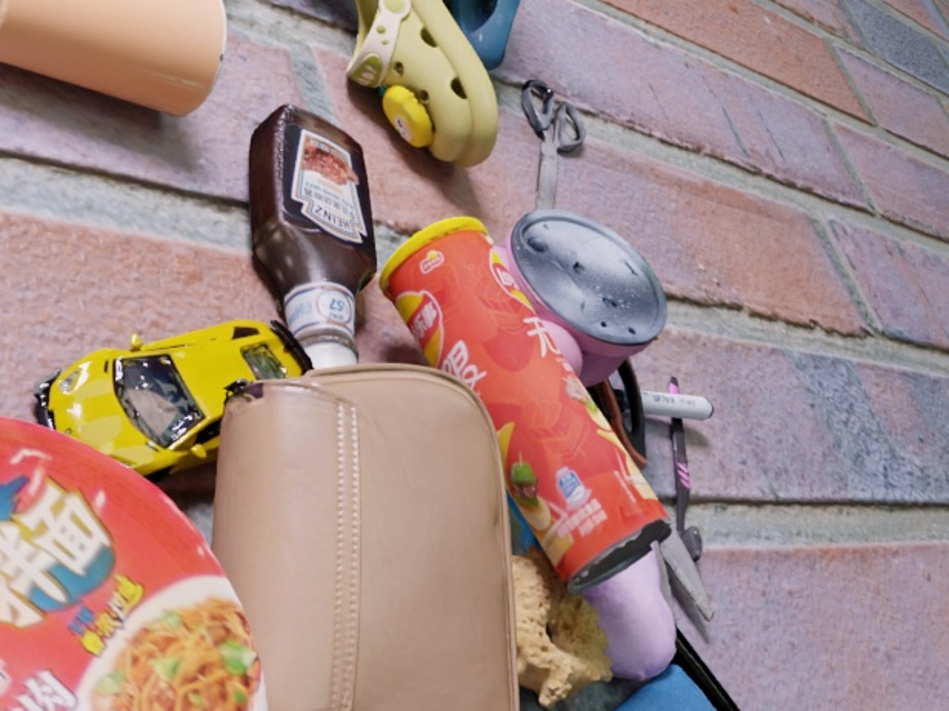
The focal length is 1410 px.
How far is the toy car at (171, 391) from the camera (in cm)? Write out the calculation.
Opposite edges: (46, 426), (294, 338)
True size parallel to the image plane ≈ 12.7 cm
Apparent size = √((294 - 46)² + (426 - 338)²) = 263 px
Distance from the camera = focal length · true size / apparent size = 1410 · 12.7 / 263 = 68.1 cm
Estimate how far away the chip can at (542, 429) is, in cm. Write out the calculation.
Opposite edges: (416, 231), (628, 567)
True size parallel to the image plane ≈ 22.4 cm
Apparent size = √((628 - 416)² + (567 - 231)²) = 397 px
Distance from the camera = focal length · true size / apparent size = 1410 · 22.4 / 397 = 79.6 cm
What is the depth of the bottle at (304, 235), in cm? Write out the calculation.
Opposite edges: (304, 109), (320, 369)
True size parallel to the image plane ≈ 15.0 cm
Apparent size = √((320 - 304)² + (369 - 109)²) = 260 px
Distance from the camera = focal length · true size / apparent size = 1410 · 15.0 / 260 = 81.3 cm
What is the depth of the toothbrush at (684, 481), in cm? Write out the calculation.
Opposite edges: (669, 378), (696, 561)
True size parallel to the image plane ≈ 13.2 cm
Apparent size = √((696 - 669)² + (561 - 378)²) = 185 px
Distance from the camera = focal length · true size / apparent size = 1410 · 13.2 / 185 = 100.6 cm
